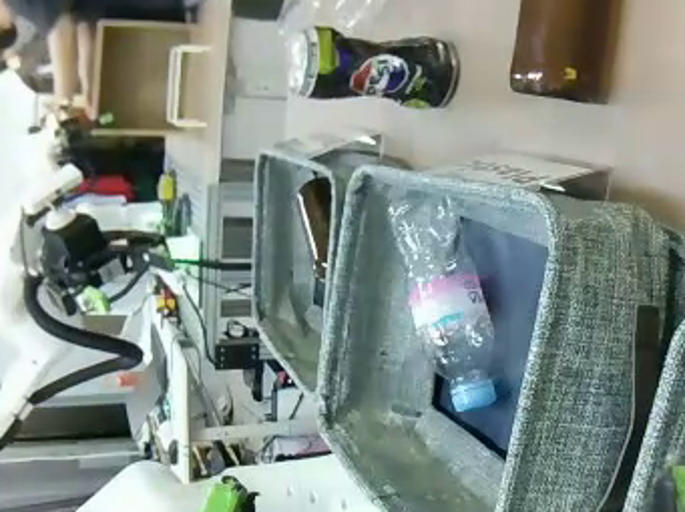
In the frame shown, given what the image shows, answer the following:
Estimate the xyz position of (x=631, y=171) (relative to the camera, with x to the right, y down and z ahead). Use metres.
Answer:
(0.167, -0.051, 0.400)

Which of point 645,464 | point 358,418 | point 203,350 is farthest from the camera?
point 203,350

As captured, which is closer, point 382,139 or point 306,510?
point 382,139

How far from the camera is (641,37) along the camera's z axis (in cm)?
38.8

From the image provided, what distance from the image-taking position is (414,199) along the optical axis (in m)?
0.573

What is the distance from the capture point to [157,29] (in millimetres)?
2401

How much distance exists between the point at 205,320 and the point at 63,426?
12.547 feet

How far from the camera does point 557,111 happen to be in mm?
466

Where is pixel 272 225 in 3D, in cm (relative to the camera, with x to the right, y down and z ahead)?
(-8.8, -3.8, 90.9)

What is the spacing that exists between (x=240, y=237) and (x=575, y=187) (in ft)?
7.201

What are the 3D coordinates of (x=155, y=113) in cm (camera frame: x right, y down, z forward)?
(-63.6, -48.1, 239.1)

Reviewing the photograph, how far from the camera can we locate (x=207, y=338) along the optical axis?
8.343 feet

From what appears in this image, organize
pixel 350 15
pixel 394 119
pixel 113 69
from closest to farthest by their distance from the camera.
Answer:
pixel 394 119
pixel 350 15
pixel 113 69

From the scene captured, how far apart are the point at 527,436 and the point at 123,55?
236.9 cm

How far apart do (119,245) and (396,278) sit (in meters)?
0.406

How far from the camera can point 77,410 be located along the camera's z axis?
569.9cm

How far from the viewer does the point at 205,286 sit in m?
2.433

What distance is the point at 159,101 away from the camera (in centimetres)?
239.5

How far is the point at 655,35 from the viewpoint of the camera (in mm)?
378

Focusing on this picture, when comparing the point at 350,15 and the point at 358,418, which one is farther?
the point at 350,15

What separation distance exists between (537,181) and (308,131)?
0.576m

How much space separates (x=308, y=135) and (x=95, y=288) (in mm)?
331

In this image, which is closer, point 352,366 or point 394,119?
point 352,366
